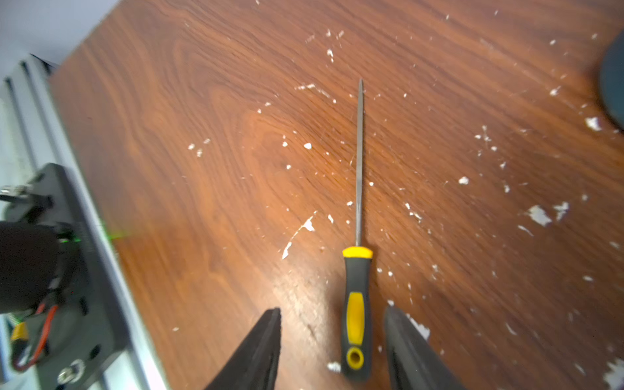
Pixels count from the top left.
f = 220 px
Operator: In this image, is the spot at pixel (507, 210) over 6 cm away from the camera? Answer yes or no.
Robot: Yes.
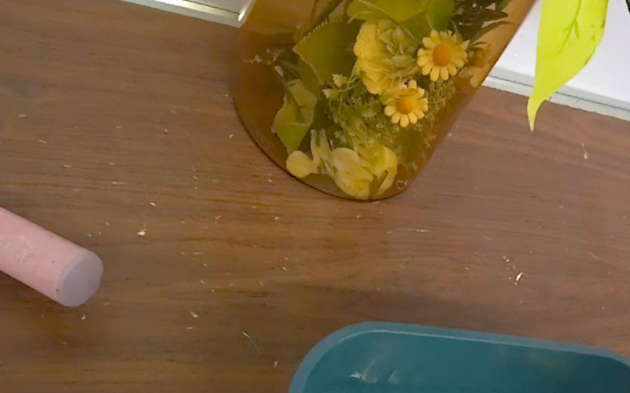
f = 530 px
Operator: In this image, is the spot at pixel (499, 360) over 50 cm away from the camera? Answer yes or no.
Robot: No.
